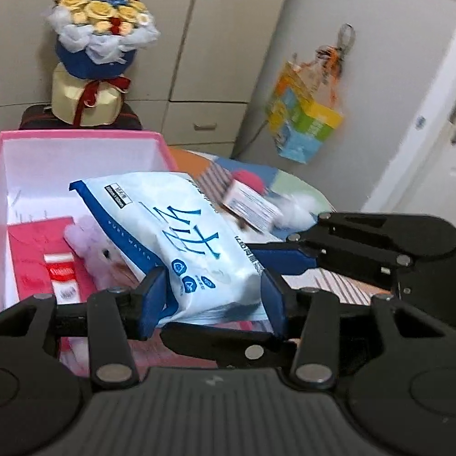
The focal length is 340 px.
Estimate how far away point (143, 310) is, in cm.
10.4
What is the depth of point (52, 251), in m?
0.36
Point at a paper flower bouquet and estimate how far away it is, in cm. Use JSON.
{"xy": [101, 51], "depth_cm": 65.1}
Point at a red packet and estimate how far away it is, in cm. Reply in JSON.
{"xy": [49, 261], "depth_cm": 34.6}
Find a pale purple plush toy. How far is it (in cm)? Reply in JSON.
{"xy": [96, 249], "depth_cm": 35.5}
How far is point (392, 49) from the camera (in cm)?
74.2
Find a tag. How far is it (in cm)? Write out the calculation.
Position in the image: (256, 201)
Opposite edges: (227, 190), (274, 224)
Apparent size = √((274 − 227)² + (224 − 190)²) = 58 px
Real size ≈ 8.8 cm
Depth = focal length × real size ÷ apparent size = 340 × 8.8 ÷ 58 = 51.6 cm
